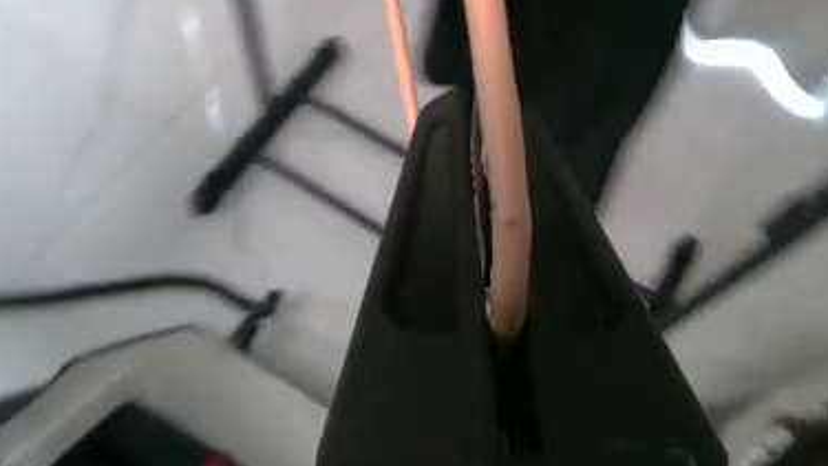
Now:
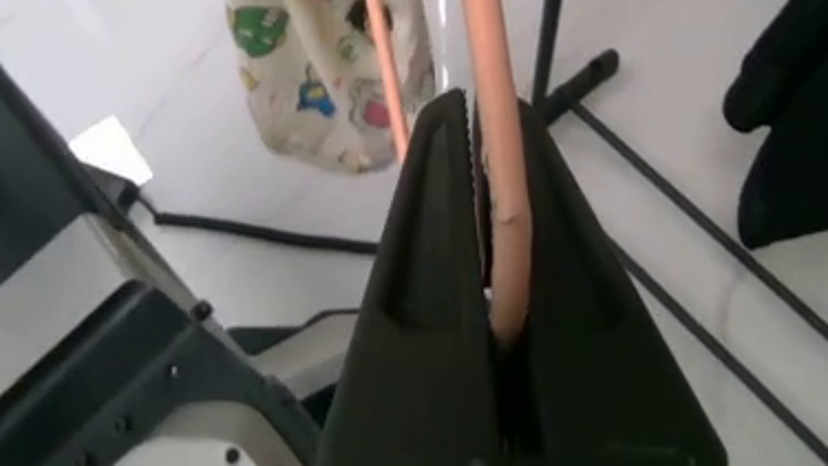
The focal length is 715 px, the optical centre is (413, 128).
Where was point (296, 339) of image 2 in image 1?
[40, 396]
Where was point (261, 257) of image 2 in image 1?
[5, 325]
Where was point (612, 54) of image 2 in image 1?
[335, 39]
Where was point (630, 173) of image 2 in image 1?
[370, 148]
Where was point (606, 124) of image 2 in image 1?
[339, 107]
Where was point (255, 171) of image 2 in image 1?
out of view
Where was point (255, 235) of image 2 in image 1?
out of view
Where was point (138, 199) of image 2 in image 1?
out of view
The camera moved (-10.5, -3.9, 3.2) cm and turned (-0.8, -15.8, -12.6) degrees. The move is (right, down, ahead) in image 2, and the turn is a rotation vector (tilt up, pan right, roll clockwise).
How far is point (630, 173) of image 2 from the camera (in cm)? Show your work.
Match in image 1: (370, 148)
Lens distortion: small
Corrected for the turn = (370, 148) rotated by (0.8, 15.8, 12.6) degrees = (566, 150)
Disparity in x = 566 − 630 = -64 px
Pixels from centre = 566 − 413 = 153 px
Depth = (focal length × move right − pixels from centre × move ahead) / disparity = (715 × (-10.5) − 153 × 3.2) / (-64) = (-7507.5 − 489.6) / (-64) = -7997.1 / (-64) = 125.0 cm
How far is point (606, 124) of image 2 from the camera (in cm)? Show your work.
Match in image 1: (339, 107)
Lens distortion: small
Corrected for the turn = (339, 107) rotated by (0.8, 15.8, 12.6) degrees = (544, 103)
Disparity in x = 544 − 606 = -62 px
Pixels from centre = 544 − 413 = 131 px
Depth = (focal length × move right − pixels from centre × move ahead) / disparity = (715 × (-10.5) − 131 × 3.2) / (-62) = (-7507.5 − 419.2) / (-62) = -7926.7 / (-62) = 127.8 cm
